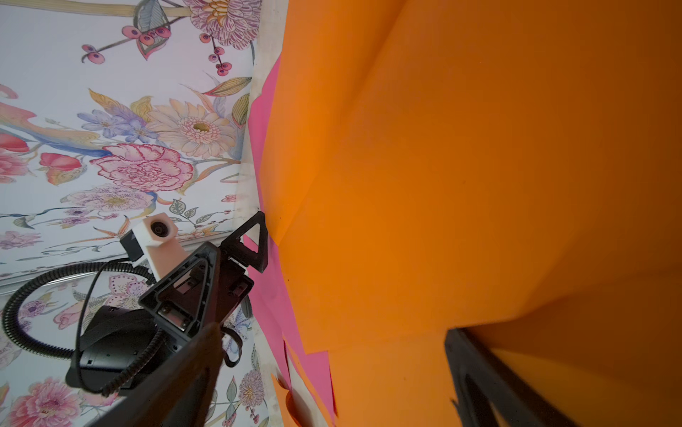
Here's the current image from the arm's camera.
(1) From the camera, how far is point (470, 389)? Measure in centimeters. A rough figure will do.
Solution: I'd estimate 8 centimeters.
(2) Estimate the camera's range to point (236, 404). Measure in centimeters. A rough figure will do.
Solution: Looks like 71 centimeters.
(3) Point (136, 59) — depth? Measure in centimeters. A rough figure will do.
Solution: Around 25 centimeters.
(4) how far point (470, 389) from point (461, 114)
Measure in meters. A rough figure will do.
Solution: My estimate is 0.09 meters.
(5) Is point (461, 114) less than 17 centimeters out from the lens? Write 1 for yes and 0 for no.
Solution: 1
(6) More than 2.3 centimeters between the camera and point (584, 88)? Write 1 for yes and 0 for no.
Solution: 1
